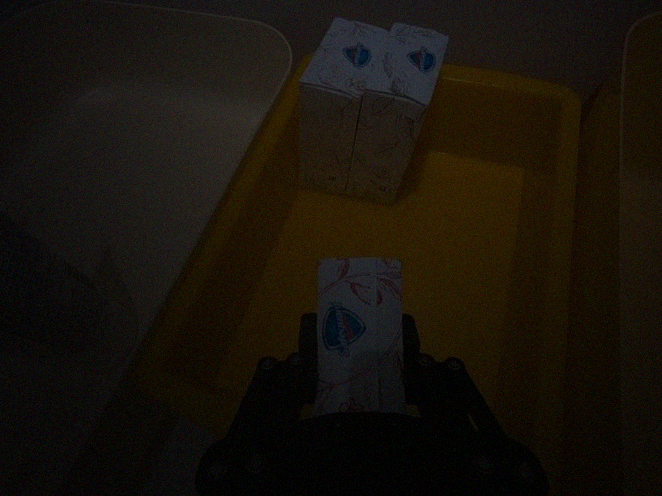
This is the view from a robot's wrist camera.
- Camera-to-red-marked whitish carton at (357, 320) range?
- 15.5 cm
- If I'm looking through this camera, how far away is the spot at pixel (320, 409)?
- 14.7 cm
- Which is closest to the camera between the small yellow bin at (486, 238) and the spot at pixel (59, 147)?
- the small yellow bin at (486, 238)
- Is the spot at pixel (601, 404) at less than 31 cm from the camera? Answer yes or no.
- yes
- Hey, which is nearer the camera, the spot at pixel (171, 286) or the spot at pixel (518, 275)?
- the spot at pixel (171, 286)
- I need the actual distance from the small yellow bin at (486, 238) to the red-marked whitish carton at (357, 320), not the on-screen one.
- 16.2 cm
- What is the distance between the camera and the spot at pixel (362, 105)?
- 22.1 cm
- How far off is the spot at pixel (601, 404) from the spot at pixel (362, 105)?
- 17.2 cm
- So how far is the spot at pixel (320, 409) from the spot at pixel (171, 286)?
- 9.5 cm
